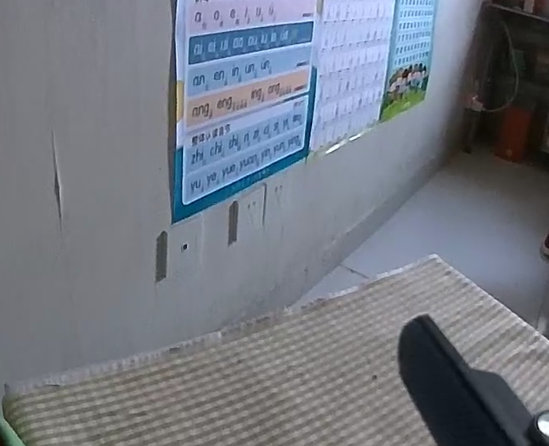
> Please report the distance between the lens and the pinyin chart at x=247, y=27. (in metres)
0.75 m
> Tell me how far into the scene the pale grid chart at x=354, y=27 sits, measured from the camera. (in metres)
1.05 m
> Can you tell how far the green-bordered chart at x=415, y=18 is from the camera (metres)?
1.34 m
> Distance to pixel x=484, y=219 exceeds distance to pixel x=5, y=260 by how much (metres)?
1.24 m
